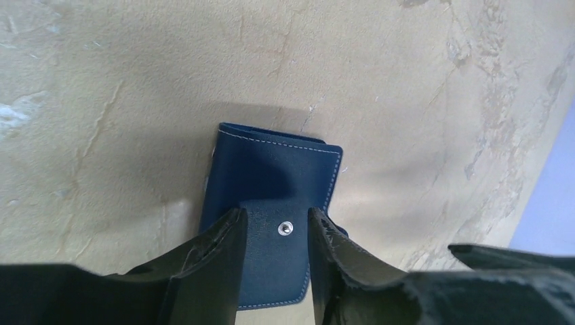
1. From the fingertips, how far forward (along the gripper axis) is the card holder at [274, 170]? A rough figure will do. Write numbers in words.
twenty-eight millimetres
2. State the distance between the gripper fingertips and the metal snap at [286, 227]. A rough figure will do. Write numbers in words.
thirty-seven millimetres
3. In the left-right direction, how far is the card holder at [274, 170] from the fingers? A rough figure will do. Write numbers in words.
left two millimetres
